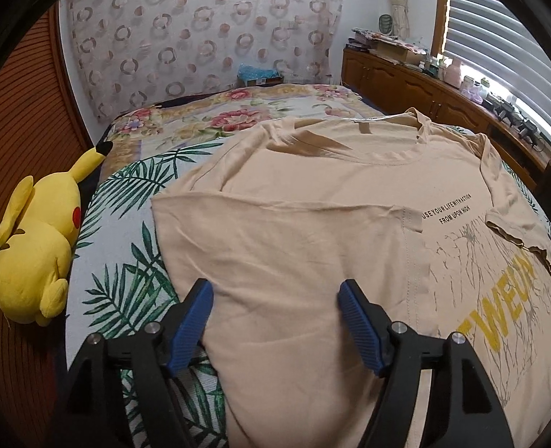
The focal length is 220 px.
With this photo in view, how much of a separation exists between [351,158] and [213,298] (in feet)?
0.578

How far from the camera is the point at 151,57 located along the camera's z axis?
115.6cm

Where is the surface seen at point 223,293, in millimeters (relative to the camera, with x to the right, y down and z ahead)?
(-30, 39, 118)

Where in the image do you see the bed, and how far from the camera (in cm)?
(128,275), 12.9 cm

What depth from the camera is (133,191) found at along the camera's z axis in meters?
0.182

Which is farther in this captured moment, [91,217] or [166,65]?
[166,65]

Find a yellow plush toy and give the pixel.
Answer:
(38, 246)

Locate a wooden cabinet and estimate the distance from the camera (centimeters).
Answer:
(441, 93), 93.3 centimeters

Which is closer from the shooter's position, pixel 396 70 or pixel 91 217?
pixel 91 217

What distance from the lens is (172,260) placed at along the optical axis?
12.9 cm

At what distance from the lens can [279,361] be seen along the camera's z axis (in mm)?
96

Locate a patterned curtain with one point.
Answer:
(193, 47)

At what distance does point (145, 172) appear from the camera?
0.198 metres

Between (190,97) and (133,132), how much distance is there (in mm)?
426

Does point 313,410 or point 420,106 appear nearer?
point 313,410

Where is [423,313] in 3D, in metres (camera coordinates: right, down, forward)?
(0.093, 0.056, 0.108)

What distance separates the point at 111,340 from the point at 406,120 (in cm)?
38.4

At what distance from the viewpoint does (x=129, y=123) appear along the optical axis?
0.848 meters

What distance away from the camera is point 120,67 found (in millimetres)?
1086

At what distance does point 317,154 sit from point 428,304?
162 mm

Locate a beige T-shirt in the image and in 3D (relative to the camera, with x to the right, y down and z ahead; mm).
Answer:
[298,209], at (16, -10, 158)

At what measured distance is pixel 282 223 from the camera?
14.9 cm
